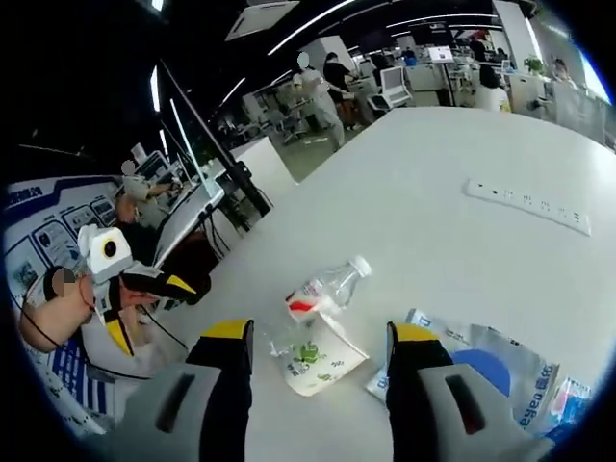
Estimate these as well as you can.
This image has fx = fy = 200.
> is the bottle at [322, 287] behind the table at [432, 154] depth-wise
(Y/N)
N
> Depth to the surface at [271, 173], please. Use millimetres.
I'd say 1893 millimetres.
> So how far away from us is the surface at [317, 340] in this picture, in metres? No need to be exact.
Approximately 0.18 metres.
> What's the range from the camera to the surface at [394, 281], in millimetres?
Approximately 257 millimetres.
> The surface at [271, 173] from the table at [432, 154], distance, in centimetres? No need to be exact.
170 centimetres or so.
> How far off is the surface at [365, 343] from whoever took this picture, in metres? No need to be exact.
Close to 0.22 metres.
